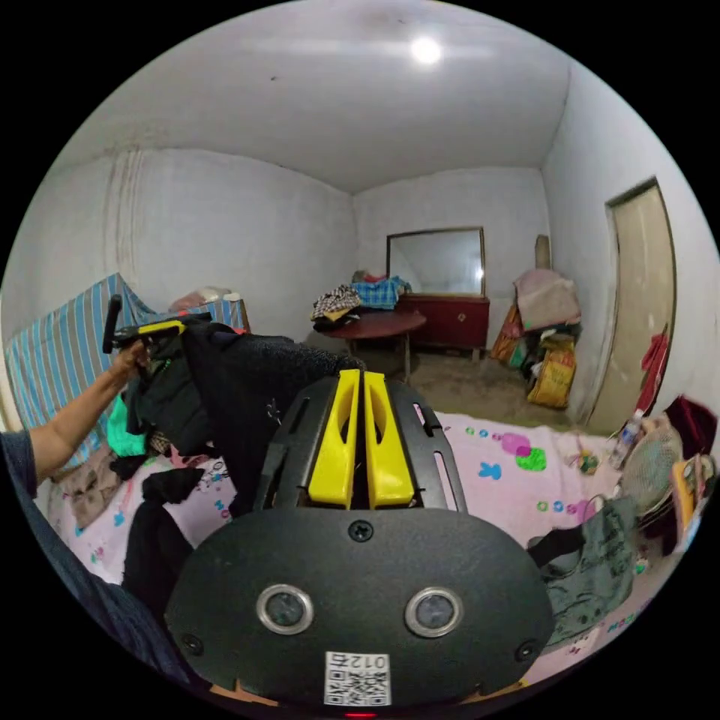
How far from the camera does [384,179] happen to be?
2.517 m

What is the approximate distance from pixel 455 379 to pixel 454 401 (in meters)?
0.456

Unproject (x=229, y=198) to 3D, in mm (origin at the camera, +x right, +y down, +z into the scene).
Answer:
(-1434, -1866, 1606)

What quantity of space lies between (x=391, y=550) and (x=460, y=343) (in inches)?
124.88

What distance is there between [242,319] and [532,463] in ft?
7.107

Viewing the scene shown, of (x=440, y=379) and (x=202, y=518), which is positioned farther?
(x=440, y=379)

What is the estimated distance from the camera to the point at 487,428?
866 mm

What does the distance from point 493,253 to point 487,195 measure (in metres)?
0.891

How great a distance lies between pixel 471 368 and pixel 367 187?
3290mm

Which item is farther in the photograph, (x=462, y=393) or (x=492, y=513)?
(x=462, y=393)

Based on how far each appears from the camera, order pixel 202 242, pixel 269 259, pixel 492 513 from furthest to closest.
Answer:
1. pixel 269 259
2. pixel 202 242
3. pixel 492 513

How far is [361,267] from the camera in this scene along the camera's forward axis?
348.3cm

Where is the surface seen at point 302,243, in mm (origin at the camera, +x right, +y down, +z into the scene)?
(-786, -1694, 2521)

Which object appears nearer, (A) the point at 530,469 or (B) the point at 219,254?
(A) the point at 530,469

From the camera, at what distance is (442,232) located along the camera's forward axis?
2657 mm

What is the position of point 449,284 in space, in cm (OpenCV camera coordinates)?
(134.5, -128.3, 292.3)

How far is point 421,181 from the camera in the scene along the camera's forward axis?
2.434 meters

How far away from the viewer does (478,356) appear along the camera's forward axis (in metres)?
2.807

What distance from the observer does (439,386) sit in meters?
2.411

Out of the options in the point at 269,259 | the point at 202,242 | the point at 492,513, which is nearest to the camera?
the point at 492,513

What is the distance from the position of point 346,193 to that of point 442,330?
9.005ft

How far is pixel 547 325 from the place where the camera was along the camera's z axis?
1664 mm

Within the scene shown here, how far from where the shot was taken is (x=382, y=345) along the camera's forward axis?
11.099 feet
